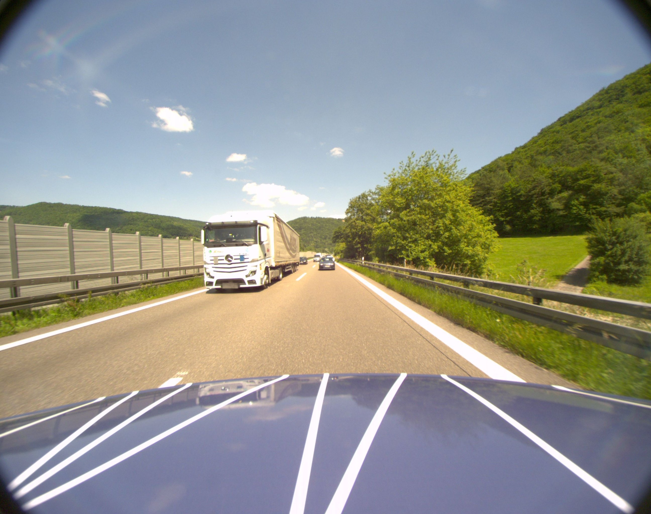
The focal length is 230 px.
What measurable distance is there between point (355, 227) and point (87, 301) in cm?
4122

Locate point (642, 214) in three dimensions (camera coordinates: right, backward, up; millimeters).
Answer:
(71246, -51603, 10224)

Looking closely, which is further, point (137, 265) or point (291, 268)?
point (291, 268)

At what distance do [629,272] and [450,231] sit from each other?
89.1 feet

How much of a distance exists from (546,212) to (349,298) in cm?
10406

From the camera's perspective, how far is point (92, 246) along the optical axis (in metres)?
11.9

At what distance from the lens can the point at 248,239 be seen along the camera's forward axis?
11863mm

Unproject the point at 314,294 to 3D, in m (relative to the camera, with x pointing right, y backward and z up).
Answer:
(-0.53, -9.96, -1.50)

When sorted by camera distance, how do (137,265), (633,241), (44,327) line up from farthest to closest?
(633,241) > (137,265) > (44,327)

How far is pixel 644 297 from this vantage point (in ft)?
82.9

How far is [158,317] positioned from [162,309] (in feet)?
4.11

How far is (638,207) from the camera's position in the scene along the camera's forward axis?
58216 mm

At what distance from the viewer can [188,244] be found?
20111 millimetres

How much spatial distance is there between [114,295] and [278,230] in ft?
26.3

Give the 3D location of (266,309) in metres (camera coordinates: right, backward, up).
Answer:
(-1.92, -7.30, -1.60)

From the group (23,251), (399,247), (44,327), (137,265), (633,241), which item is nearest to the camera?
(44,327)

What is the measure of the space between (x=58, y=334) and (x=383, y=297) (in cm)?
919

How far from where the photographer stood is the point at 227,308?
299 inches

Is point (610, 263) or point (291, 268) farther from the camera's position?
point (610, 263)

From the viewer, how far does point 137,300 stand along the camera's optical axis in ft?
28.3

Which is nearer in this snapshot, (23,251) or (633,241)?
(23,251)

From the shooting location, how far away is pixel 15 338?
16.5ft

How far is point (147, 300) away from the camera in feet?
29.7
